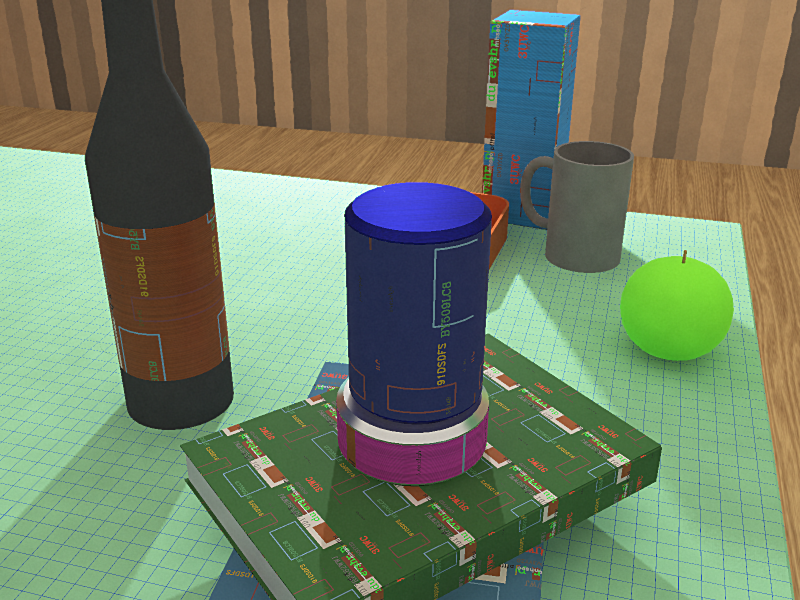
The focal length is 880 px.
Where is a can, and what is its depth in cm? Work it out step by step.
Location: (416, 300)
Opposite edges: (418, 182), (418, 423)
Span in pixels = 423 - 182 = 241 px
Real span: about 12.6 cm
Distance = focal length * real span / span in pixels = 880 * 12.6 / 241 = 46.0 cm
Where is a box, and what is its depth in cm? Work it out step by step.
Location: (527, 103)
Opposite edges: (516, 224), (536, 12)
Span in pixels = sqrt((536 - 516)^2 + (224 - 12)^2) = 213 px
Real span: about 21.2 cm
Distance = focal length * real span / span in pixels = 880 * 21.2 / 213 = 87.6 cm
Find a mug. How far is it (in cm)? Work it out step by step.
Location: (583, 204)
Opposite edges: (564, 268), (581, 141)
Span in pixels = sqrt((581 - 564)^2 + (268 - 141)^2) = 128 px
Real span: about 12.3 cm
Distance = focal length * real span / span in pixels = 880 * 12.3 / 128 = 84.6 cm
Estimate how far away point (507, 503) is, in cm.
46.2
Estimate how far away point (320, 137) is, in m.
3.221
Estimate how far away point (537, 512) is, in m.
0.459
